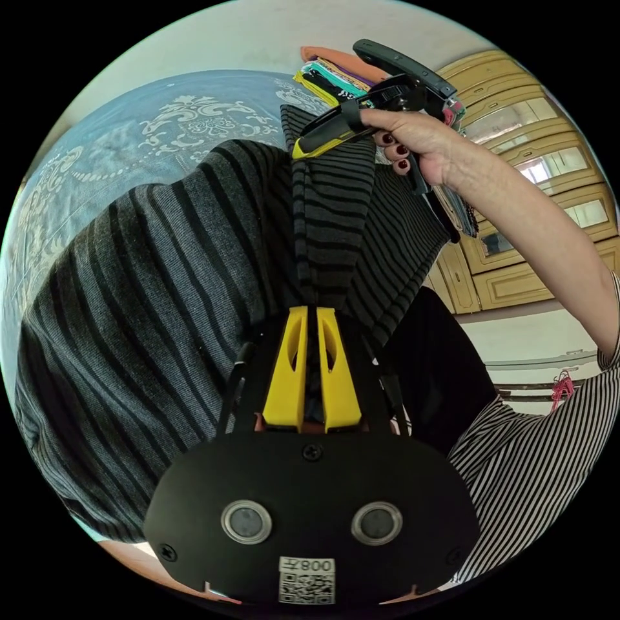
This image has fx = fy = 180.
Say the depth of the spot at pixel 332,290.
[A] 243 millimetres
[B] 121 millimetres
A
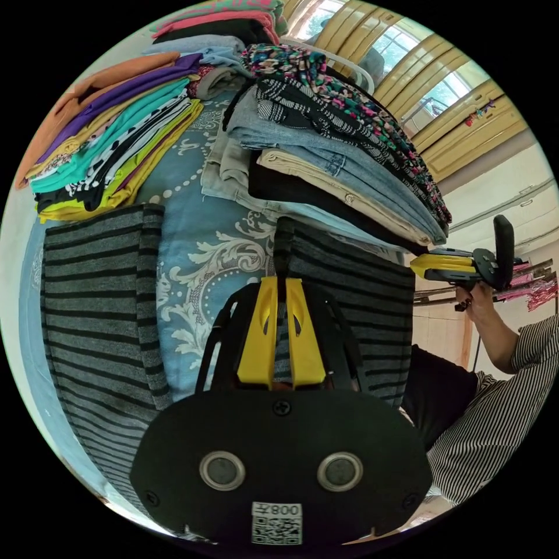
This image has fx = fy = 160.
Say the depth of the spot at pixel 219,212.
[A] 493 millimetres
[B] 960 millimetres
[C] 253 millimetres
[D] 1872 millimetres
C
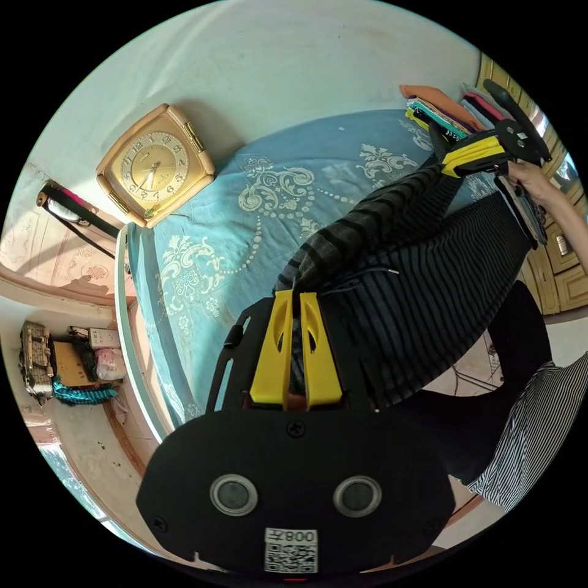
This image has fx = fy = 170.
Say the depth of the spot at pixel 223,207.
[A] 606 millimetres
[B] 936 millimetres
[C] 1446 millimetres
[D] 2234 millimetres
A
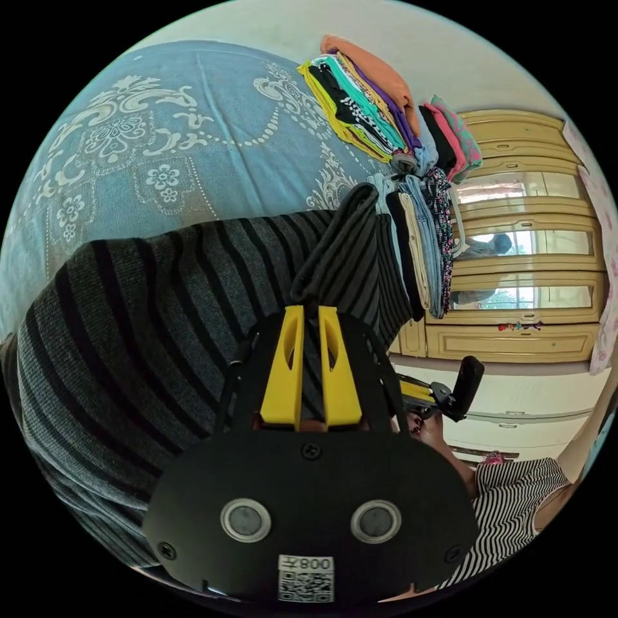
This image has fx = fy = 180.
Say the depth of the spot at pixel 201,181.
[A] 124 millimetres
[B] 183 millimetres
B
